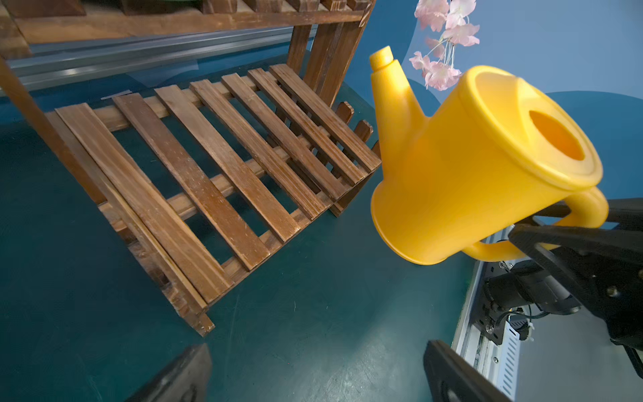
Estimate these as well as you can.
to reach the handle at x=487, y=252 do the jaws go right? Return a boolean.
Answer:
true
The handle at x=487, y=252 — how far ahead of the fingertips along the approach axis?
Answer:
Approximately 0.105 m.
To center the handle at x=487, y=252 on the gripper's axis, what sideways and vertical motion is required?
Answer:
0.155 m right, then 0.035 m down.
